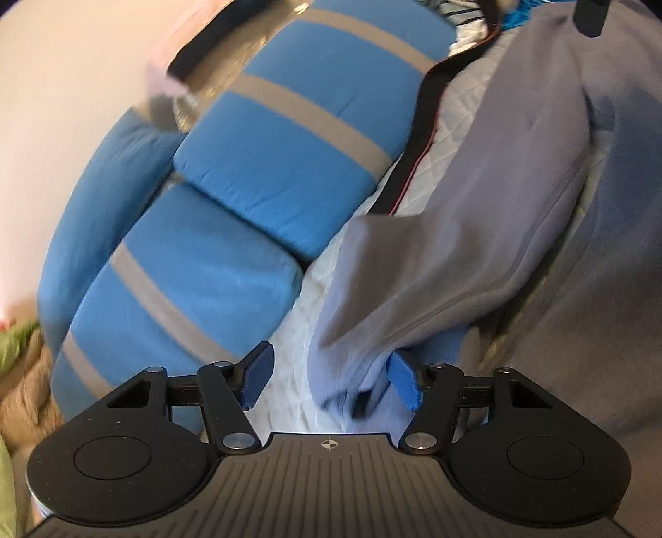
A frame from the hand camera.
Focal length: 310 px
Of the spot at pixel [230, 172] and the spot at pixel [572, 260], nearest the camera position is the spot at pixel [572, 260].
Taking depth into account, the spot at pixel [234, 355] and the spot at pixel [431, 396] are 43.6 centimeters apart.
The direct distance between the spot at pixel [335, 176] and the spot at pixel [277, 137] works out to 11.3 centimeters.
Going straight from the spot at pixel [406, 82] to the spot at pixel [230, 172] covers 33.7 centimeters.
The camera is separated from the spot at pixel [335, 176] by 46.1 centimeters.
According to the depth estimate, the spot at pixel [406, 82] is 44.4 centimeters from the camera.
